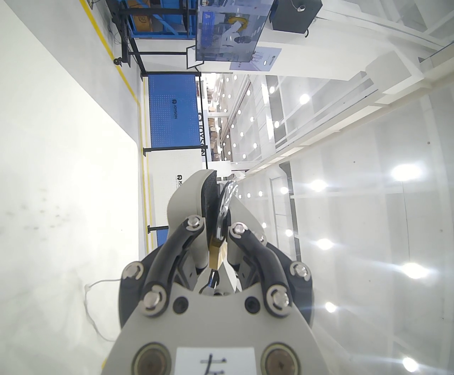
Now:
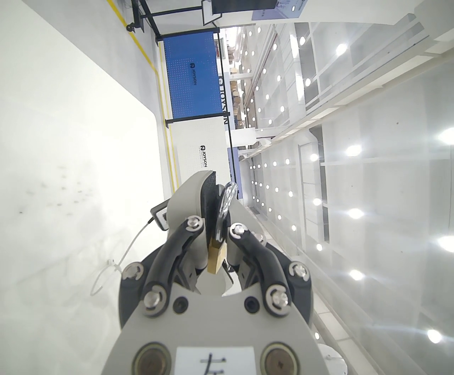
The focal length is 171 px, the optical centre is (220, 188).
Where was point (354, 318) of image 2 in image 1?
[332, 353]
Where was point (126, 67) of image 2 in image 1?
[110, 96]
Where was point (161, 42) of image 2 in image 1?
[146, 78]
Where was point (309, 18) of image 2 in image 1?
[278, 71]
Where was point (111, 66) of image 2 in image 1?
[94, 94]
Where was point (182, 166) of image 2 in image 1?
[157, 195]
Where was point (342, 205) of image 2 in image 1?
[312, 235]
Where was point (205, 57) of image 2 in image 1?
[187, 95]
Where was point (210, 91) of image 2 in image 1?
[189, 125]
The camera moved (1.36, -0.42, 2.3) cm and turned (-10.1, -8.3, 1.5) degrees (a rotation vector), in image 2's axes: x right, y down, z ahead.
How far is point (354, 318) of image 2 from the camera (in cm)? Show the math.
In image 1: (332, 353)
Lens distortion: too large to triangulate
Estimated depth ≈ 577.8 cm
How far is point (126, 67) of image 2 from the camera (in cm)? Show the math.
In image 1: (110, 96)
Lens distortion: too large to triangulate
Estimated depth ≈ 165.2 cm
